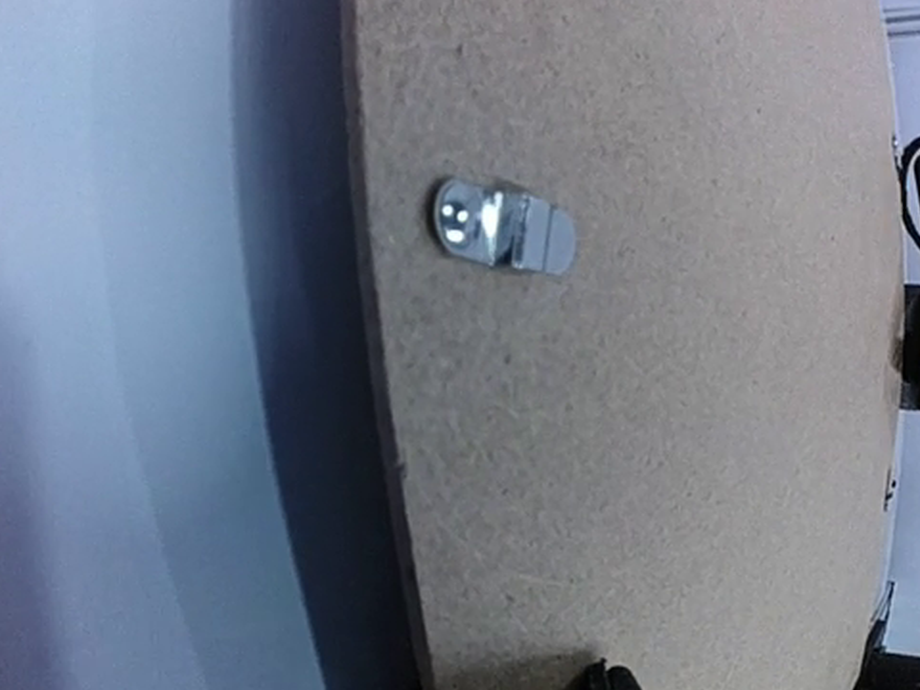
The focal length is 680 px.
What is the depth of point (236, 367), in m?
0.078
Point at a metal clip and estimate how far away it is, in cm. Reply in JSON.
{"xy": [505, 229], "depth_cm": 8.9}
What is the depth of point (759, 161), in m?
0.163
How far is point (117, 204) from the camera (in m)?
0.064
